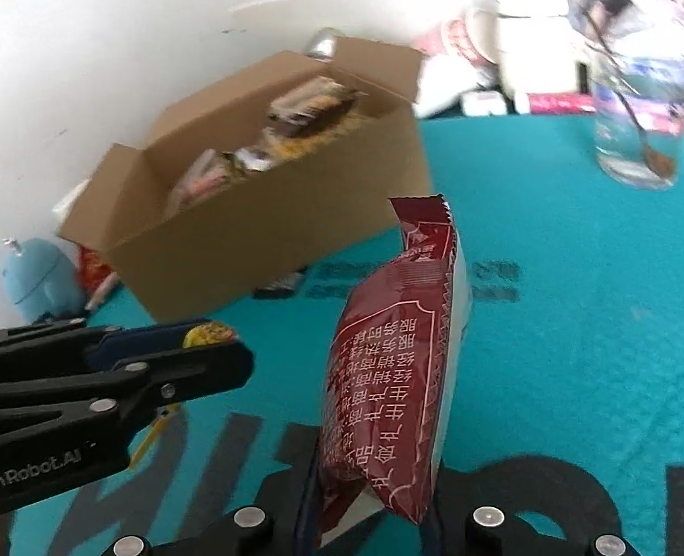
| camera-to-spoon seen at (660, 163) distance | 230 mm |
